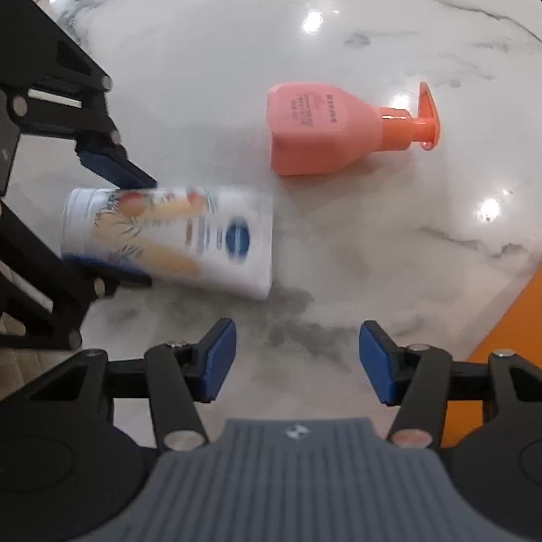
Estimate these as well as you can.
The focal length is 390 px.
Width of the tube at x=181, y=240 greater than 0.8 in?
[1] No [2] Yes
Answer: 2
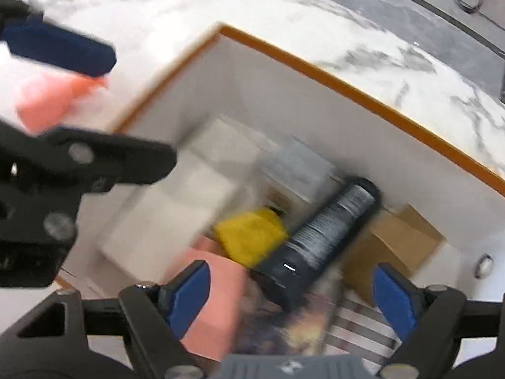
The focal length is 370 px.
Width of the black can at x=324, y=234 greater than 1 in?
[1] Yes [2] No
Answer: 1
